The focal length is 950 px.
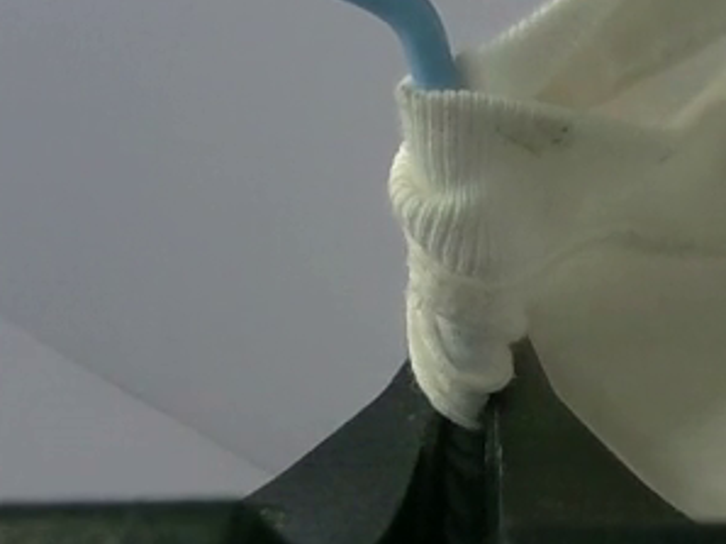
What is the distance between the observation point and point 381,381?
742 millimetres

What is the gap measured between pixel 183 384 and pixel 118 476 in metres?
0.085

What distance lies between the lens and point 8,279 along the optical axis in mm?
737

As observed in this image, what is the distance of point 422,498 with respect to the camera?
8.2cm

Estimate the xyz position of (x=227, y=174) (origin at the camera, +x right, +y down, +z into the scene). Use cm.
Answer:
(-8.8, -6.6, 66.0)

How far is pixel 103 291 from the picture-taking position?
0.731 meters

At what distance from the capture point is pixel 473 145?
0.098 meters

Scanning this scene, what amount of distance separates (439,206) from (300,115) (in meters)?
0.539

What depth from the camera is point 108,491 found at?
70.9cm

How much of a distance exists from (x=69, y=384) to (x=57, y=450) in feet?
0.197

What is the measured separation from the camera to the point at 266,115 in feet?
2.071

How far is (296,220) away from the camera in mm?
672

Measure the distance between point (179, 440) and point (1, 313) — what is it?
0.161m

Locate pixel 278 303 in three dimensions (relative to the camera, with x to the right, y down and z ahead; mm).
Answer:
(-58, 22, 714)

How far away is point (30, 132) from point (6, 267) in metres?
0.115

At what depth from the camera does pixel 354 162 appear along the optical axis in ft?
2.100

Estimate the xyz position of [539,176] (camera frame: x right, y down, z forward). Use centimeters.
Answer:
(2.1, -1.1, 10.9)
